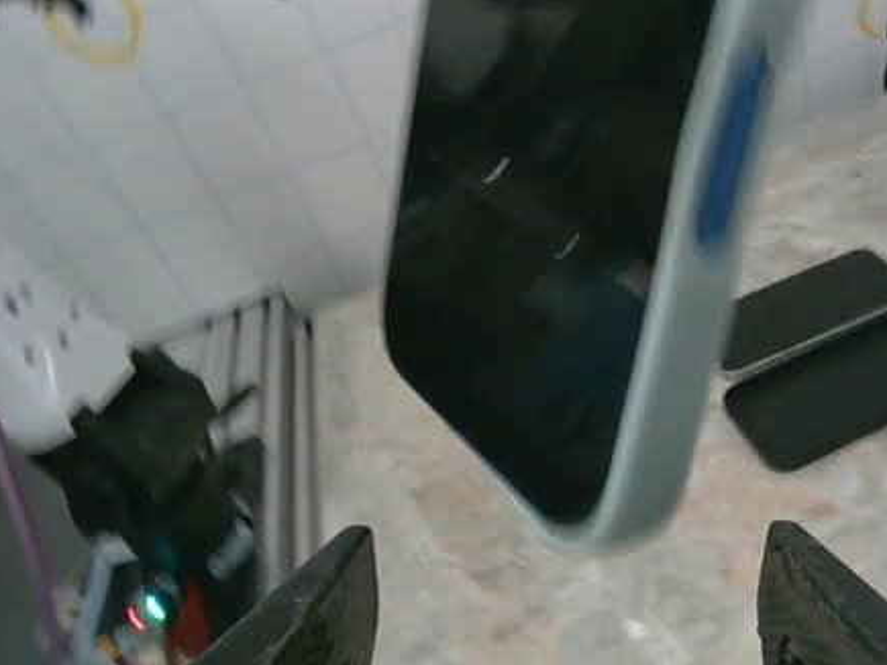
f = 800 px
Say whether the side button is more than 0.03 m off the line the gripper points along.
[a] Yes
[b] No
a
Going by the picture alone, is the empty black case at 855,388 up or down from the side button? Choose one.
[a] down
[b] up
a
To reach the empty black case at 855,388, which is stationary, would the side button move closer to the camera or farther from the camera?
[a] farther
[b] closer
a
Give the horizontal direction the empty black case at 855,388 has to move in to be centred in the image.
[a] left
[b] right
a
